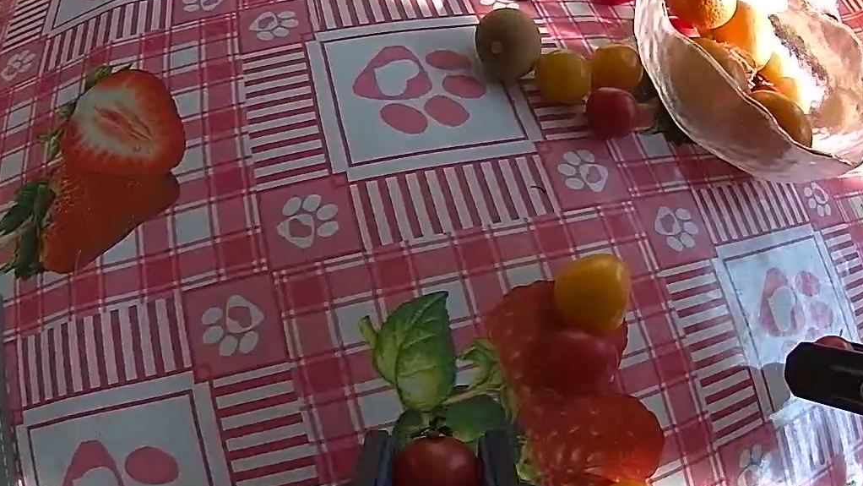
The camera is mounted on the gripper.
**Question:** If the red cherry tomato at pixel x=437, y=481 were slid straight toward the yellow tomato at pixel x=591, y=293, would it move left or right across the image? Format: JSON
**Answer:** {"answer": "right"}

**Question:** Compared with the red cherry tomato at pixel x=437, y=481, does the kiwi need the focus ring turned more toward infinity? Format: JSON
**Answer:** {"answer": "yes"}

**Question:** Numbering them 1 and 2 from the right in this photo, which gets number 1, the red cherry tomato at pixel x=437, y=481 or the yellow tomato at pixel x=591, y=293? Format: JSON
**Answer:** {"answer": "the yellow tomato"}

**Question:** If someone wrongly assumed the red cherry tomato at pixel x=437, y=481 and the kiwi were equally far from the camera, would they overestimate or underestimate how big the red cherry tomato at pixel x=437, y=481 is compared with the kiwi? Format: JSON
**Answer:** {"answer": "overestimate"}

